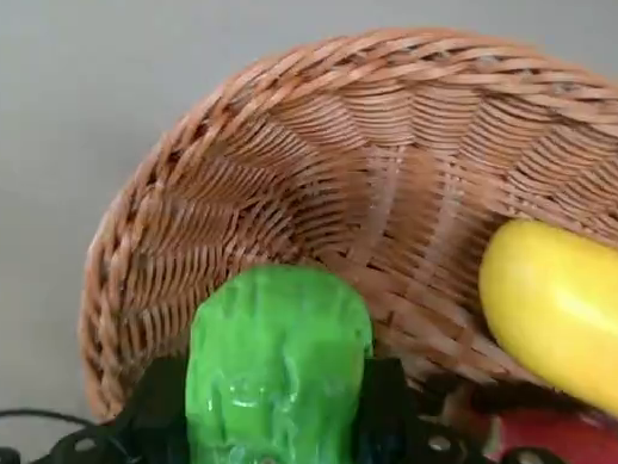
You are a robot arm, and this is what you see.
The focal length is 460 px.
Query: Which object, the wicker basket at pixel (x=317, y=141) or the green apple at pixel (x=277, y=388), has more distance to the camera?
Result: The wicker basket.
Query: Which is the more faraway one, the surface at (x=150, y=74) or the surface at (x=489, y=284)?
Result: The surface at (x=150, y=74).
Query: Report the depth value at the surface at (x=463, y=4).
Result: Roughly 20.9 centimetres.
